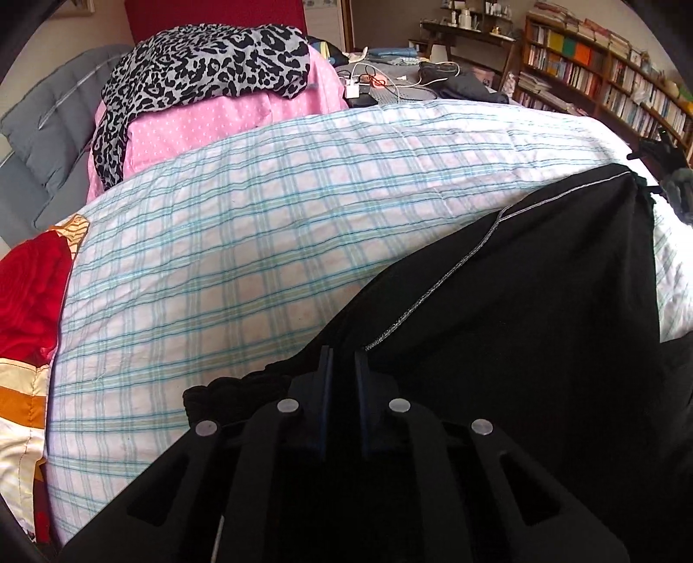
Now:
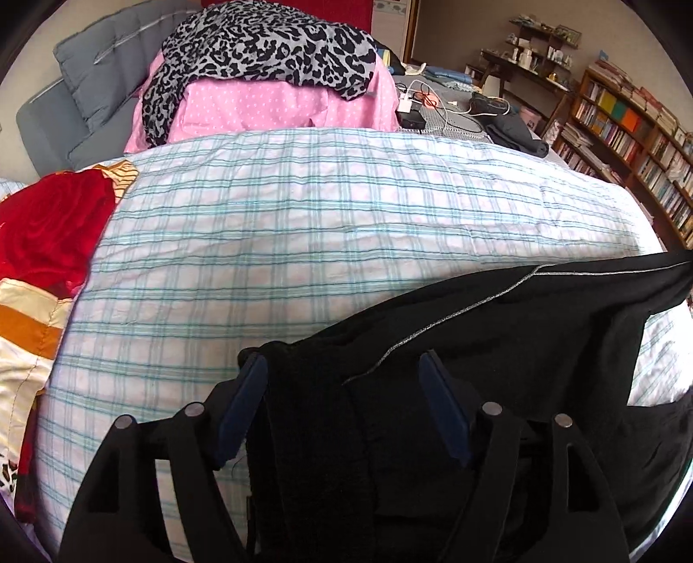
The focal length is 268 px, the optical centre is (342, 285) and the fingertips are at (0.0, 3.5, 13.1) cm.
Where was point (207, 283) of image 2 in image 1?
[161, 319]
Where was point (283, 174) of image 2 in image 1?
[222, 184]
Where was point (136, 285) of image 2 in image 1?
[99, 337]
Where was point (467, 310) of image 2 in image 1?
[446, 278]
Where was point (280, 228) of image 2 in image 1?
[227, 242]
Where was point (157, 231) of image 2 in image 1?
[110, 278]
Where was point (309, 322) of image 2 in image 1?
[270, 339]
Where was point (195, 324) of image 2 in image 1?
[155, 366]
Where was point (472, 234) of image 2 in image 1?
[443, 196]
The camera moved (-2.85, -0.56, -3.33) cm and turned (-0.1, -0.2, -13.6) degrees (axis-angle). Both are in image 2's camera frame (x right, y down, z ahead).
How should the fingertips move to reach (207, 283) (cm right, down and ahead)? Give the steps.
Same point in image 1: (161, 319)
Lens distortion: too large to triangulate
Depth ≈ 20.7 cm
Right of the camera ≈ -11.5 cm
Down from the camera ≈ -0.2 cm
Offset = (right, down, depth) - fingertips = (-11.5, -0.2, 20.7) - (0.0, 3.5, 13.1) = (-11.5, -3.7, 7.6) cm
Between the fingers? no
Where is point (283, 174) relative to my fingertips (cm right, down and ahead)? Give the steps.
Same point in image 1: (222, 184)
Lens distortion: too large to triangulate
Depth ≈ 27.6 cm
Right of the camera ≈ -6.6 cm
Down from the camera ≈ -12.4 cm
Offset = (right, down, depth) - fingertips = (-6.6, -12.4, 27.6) - (0.0, 3.5, 13.1) = (-6.6, -15.9, 14.5) cm
Between the fingers? no
